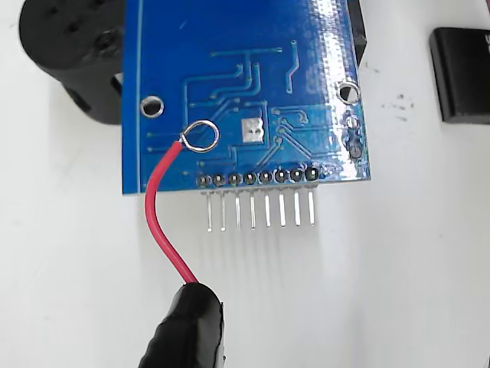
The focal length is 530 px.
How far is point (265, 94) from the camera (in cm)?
18.7
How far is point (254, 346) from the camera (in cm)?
24.6
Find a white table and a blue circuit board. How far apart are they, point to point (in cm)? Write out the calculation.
White table: pixel (383, 290), depth ~ 24.8 cm
Blue circuit board: pixel (230, 47), depth ~ 19.1 cm
Gap across the image ~ 12.5 cm
Depth gap = 24.8 - 19.1 = 5.7 cm
Straight-line distance = sqrt(gap across the image**2 + depth gap**2) = sqrt(12.5**2 + 5.7**2) = 13.7 cm
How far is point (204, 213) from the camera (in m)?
0.259
